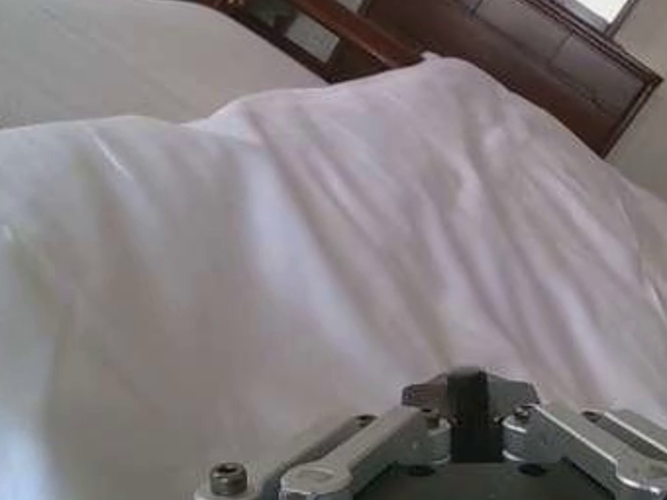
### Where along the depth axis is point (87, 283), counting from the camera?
About 9.5 inches from the camera.

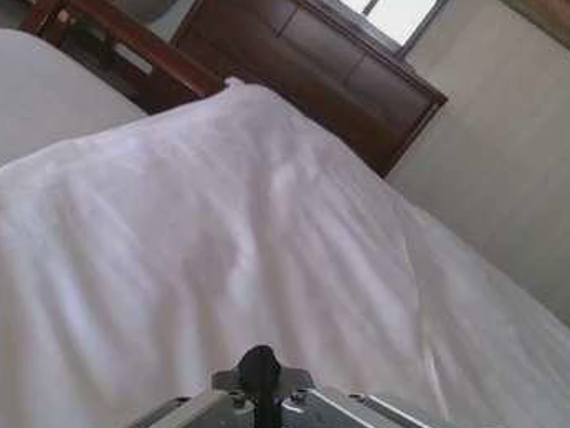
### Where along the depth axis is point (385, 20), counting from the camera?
About 129.5 inches from the camera.

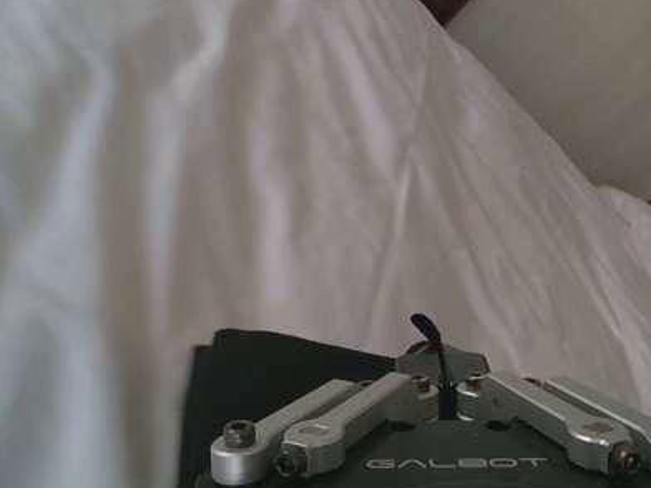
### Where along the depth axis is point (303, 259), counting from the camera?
About 16.8 inches from the camera.

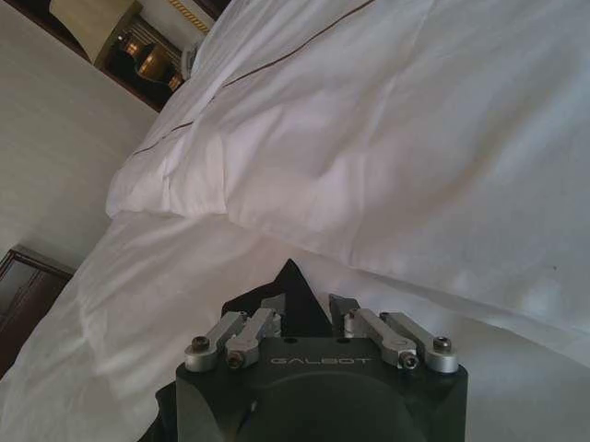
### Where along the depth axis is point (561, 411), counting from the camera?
About 4.8 inches from the camera.

